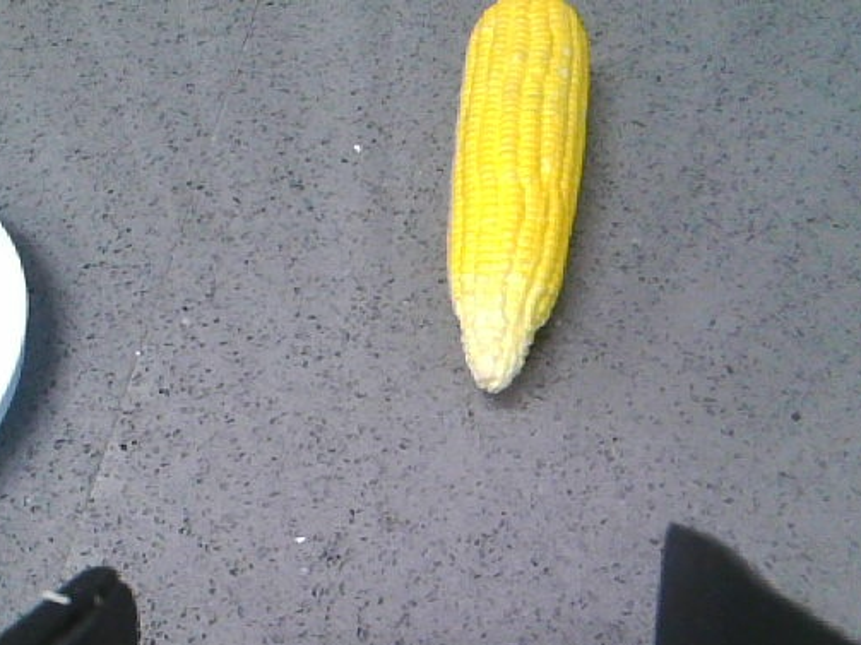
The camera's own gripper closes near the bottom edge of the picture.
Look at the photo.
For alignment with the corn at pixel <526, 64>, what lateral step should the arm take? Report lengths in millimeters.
49 millimeters right
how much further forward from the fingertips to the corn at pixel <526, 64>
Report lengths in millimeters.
About 253 millimeters
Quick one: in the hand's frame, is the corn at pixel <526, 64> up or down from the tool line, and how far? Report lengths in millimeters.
74 millimeters up
